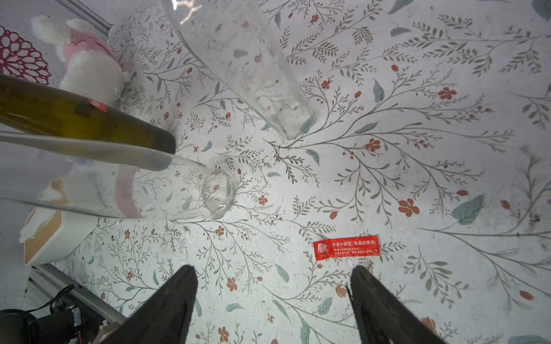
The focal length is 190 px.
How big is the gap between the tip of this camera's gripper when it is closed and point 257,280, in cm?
20.4

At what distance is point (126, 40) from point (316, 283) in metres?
0.790

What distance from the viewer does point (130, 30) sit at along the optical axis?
1.944ft

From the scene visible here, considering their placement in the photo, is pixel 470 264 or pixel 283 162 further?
pixel 283 162

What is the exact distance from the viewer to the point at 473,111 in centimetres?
20.8

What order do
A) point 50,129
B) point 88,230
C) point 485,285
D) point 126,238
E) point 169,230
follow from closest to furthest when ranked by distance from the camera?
point 485,285 < point 50,129 < point 169,230 < point 126,238 < point 88,230

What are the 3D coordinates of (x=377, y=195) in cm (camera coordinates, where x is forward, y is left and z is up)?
(23.1, -12.5, -3.0)

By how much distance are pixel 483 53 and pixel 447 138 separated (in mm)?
96

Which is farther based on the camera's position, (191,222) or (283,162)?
(191,222)

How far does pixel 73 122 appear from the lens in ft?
0.865

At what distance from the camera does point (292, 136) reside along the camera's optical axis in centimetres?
28.1

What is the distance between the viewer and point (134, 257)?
391 mm

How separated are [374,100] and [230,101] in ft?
0.785

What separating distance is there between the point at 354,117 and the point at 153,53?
54.2 cm

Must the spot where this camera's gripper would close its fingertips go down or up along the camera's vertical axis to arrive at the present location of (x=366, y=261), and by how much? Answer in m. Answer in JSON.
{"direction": "down", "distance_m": 0.049}

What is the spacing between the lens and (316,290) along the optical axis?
23.9cm

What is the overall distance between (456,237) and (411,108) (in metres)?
0.139

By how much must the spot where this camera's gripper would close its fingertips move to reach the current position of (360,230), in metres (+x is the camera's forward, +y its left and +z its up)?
(0.136, -0.104, -0.019)

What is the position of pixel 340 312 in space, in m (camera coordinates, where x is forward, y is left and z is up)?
(0.224, -0.079, -0.157)

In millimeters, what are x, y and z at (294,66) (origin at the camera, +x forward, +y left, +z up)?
(314, -36, 155)

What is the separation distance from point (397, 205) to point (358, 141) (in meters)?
0.084

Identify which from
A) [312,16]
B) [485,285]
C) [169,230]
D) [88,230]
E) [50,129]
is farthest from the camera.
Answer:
[88,230]

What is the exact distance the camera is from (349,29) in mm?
285

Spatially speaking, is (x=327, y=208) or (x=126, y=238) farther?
(x=126, y=238)

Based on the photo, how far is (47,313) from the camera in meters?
0.420

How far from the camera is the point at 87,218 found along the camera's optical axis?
1.481ft

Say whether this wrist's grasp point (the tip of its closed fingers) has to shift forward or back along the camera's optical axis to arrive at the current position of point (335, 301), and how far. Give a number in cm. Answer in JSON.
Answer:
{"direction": "forward", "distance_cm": 13.3}
